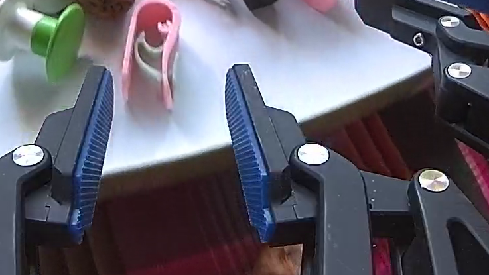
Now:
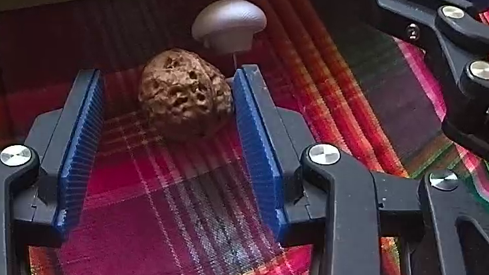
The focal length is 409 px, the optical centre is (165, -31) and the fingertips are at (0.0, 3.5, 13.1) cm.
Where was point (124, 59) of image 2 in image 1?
[229, 232]
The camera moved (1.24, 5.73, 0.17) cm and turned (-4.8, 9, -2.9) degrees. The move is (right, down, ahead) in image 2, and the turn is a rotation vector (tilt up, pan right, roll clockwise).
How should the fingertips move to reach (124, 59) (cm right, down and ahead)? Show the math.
Same point in image 1: (229, 232)
Lens distortion: too large to triangulate
Depth by eye ≈ 13.7 cm
Right of the camera = (x − centre x) × depth / focal length = (124 − 165) × 13.7 / 409 = -1.4 cm
Down from the camera = (y − centre y) × depth / focal length = (59 − (-31)) × 13.7 / 409 = 3.0 cm
Offset = (right, down, depth) − fingertips = (-1.4, 3.0, 13.7) − (0.0, 3.5, 13.1) = (-1.4, -0.5, 0.6) cm
Would closing now pinch that exact spot? maybe
